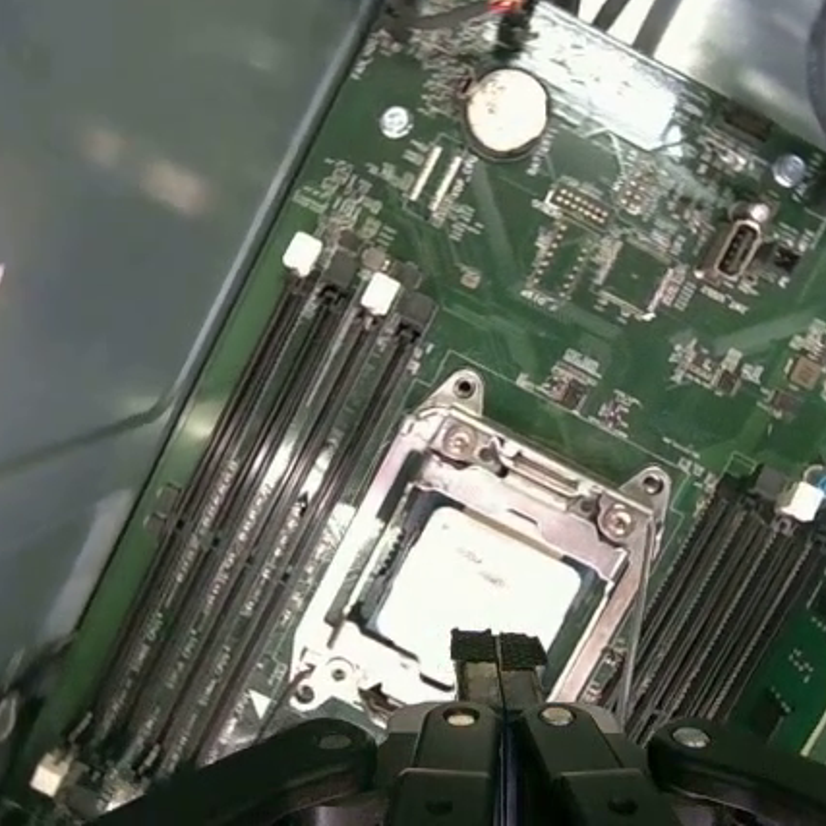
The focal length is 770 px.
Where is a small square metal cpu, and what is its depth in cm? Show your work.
Location: (476, 531)
Endpoints: (352, 522), (602, 649)
Apparent size = sqrt((602 - 352)^2 + (649 - 522)^2) = 280 px
Real size: about 7.6 cm
Depth = focal length * real size / apparent size = 770 * 7.6 / 280 = 20.9 cm
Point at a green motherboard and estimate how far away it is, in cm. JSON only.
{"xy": [666, 293], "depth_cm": 20.2}
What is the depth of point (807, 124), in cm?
21.0
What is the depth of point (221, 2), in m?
0.117
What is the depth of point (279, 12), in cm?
14.3
